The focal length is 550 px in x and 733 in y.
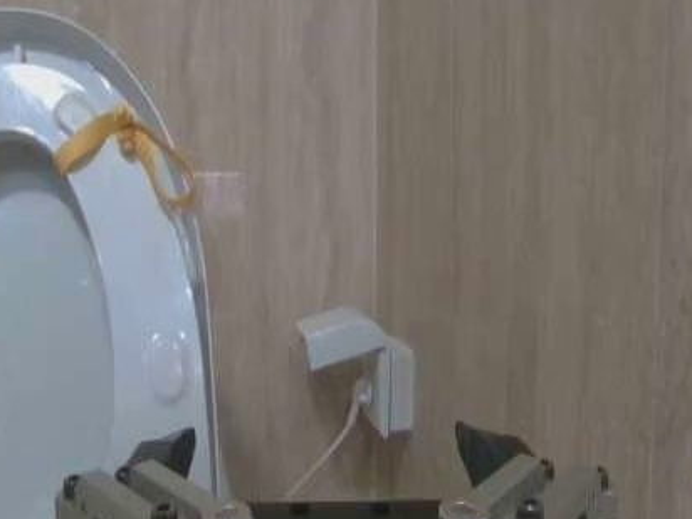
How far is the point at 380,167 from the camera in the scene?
888mm

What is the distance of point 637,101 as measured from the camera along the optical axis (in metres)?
0.416

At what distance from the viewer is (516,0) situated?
22.21 inches

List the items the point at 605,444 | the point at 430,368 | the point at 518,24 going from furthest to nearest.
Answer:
the point at 430,368
the point at 518,24
the point at 605,444

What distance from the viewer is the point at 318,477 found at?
83.1 cm

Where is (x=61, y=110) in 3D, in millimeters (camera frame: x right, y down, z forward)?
(-277, -109, 513)

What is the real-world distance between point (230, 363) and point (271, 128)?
277mm

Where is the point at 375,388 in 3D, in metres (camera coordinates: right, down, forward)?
(0.040, 0.138, 0.781)

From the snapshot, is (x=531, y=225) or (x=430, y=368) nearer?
(x=531, y=225)

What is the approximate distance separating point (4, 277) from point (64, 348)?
78 mm

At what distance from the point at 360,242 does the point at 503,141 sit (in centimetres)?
32.8

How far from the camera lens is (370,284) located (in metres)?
0.870

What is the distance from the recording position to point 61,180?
528 mm

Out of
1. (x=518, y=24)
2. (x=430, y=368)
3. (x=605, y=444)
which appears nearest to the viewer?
(x=605, y=444)

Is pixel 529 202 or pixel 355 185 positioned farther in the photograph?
pixel 355 185

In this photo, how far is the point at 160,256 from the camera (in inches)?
19.77

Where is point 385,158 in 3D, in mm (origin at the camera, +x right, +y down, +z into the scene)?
(61, -120, 875)

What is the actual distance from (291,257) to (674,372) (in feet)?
1.814

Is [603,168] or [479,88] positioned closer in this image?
[603,168]

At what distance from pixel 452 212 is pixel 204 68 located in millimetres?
409

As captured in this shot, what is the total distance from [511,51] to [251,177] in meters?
0.410

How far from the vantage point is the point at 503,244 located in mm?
579

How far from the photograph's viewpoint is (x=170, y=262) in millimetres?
503
